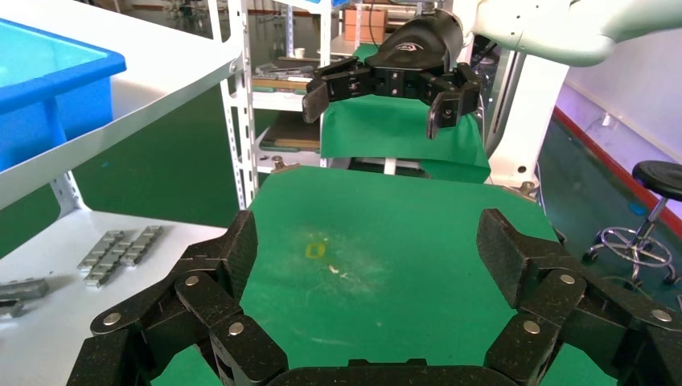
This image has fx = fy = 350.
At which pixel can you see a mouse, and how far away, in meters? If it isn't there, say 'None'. None
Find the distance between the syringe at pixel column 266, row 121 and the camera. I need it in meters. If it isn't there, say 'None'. None
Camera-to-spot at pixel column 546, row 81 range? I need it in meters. 2.073
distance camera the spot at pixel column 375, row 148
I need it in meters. 1.717
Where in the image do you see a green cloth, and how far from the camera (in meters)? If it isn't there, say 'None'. column 386, row 240, 0.655 metres
